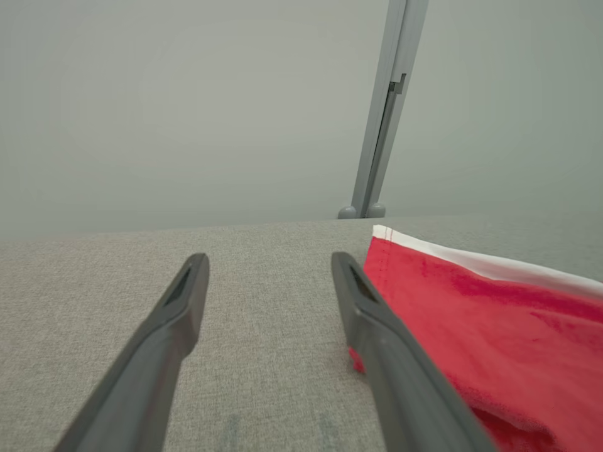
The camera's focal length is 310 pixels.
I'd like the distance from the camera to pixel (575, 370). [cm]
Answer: 18.5cm
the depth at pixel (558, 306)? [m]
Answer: 0.226m
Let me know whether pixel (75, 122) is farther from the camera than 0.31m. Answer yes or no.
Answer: yes
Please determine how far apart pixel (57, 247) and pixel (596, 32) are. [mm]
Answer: 960mm
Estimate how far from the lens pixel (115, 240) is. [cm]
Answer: 30.1cm
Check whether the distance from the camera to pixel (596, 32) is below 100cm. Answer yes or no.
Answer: yes
